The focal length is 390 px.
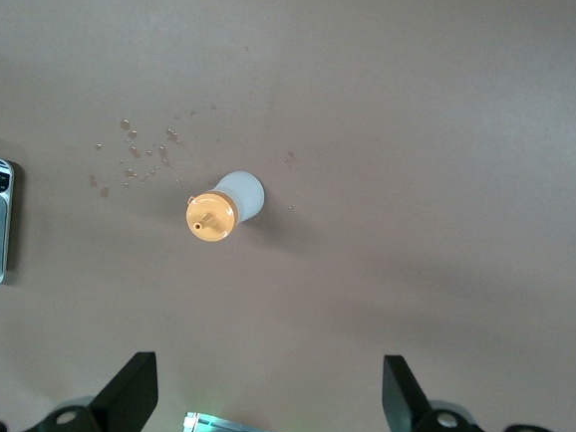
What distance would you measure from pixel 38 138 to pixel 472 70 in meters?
0.63

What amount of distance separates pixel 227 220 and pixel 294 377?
34.6 cm

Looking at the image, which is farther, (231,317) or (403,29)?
(231,317)

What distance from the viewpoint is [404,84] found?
520 millimetres

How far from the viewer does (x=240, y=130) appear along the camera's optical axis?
0.55 m

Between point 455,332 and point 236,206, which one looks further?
point 455,332

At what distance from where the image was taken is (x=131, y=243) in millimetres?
603

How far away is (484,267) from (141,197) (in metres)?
0.53

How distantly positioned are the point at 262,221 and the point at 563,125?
1.437ft

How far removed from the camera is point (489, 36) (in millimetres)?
499

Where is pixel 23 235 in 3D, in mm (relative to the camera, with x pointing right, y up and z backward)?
(-419, -31, -616)

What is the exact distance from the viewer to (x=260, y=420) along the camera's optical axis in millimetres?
650

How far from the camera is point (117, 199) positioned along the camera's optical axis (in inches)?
23.21

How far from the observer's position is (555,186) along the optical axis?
52.9 cm

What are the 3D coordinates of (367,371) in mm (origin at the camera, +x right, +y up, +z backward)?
(128, -252, -614)

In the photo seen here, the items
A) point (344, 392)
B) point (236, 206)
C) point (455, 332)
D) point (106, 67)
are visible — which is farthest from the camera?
point (344, 392)

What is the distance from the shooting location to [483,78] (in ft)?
1.67

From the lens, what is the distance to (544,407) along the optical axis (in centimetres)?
60.1

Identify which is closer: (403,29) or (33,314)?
(403,29)

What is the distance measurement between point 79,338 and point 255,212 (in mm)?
381

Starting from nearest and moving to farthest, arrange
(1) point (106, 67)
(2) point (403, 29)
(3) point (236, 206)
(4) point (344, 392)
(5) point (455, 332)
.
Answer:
(3) point (236, 206)
(2) point (403, 29)
(1) point (106, 67)
(5) point (455, 332)
(4) point (344, 392)

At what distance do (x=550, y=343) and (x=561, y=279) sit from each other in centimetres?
10.7

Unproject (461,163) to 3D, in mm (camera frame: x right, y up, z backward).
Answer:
(244, 73, -535)
